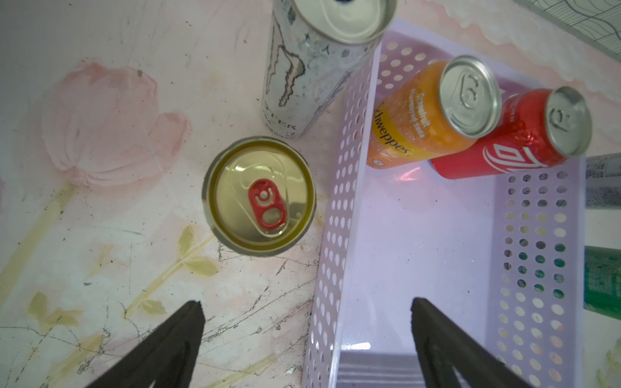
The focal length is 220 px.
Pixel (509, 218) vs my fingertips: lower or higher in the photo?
higher
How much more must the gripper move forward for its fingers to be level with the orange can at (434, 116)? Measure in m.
0.090
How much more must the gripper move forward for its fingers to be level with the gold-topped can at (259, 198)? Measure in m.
0.035
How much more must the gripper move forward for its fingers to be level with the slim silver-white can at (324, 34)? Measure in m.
0.050
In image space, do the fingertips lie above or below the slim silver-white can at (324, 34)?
below
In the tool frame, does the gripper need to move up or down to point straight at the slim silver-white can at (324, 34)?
up
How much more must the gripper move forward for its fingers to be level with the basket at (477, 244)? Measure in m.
0.162
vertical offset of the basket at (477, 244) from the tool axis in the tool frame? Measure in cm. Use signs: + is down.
10.2
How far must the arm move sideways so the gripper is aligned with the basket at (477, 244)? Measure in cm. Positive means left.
-22.5
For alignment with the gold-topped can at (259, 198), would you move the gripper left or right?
left
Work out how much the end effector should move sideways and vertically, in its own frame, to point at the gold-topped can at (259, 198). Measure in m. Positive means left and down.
0.024, -0.034
